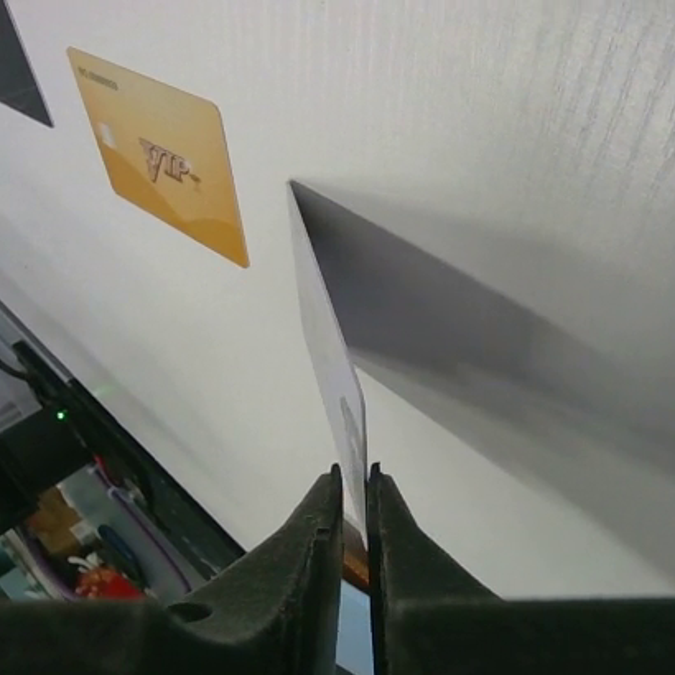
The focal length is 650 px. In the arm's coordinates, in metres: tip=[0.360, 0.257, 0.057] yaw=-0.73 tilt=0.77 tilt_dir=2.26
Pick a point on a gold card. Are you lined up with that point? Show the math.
Gold card: pixel (160, 135)
Spot straight below the gripper: (467, 394)
Error right in the image ≈ -0.127 m
Error up in the image ≈ 0.035 m
Image right, in the arm's axes = (cos(yaw), sin(yaw)) = (cos(-0.73), sin(-0.73)) = (0.745, -0.667)
Image up, in the arm's axes = (-sin(yaw), cos(yaw)) = (0.667, 0.745)
Move = error right · image right + error up · image up = -0.127 · (0.745, -0.667) + 0.035 · (0.667, 0.745) = (-0.071, 0.111) m
New position = tip + move = (0.360, 0.257) + (-0.071, 0.111) = (0.289, 0.368) m
Length of the move = √((-0.071)² + 0.111²) = 0.132 m
Lined up (within 0.02 m)? 0.132 ≥ 0.02, so no
